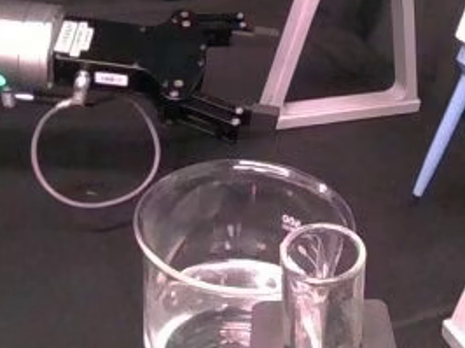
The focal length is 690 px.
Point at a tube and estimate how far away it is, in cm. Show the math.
Location: (322, 254)
Edge pixels: (285, 343), (360, 343)
Apparent size = 360 − 285 = 75 px
True size ≈ 1.5 cm
Depth = focal length × true size / apparent size = 690 × 1.5 / 75 = 13.8 cm
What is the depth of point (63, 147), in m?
0.57
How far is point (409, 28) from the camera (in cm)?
64.4
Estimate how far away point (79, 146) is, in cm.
57.2
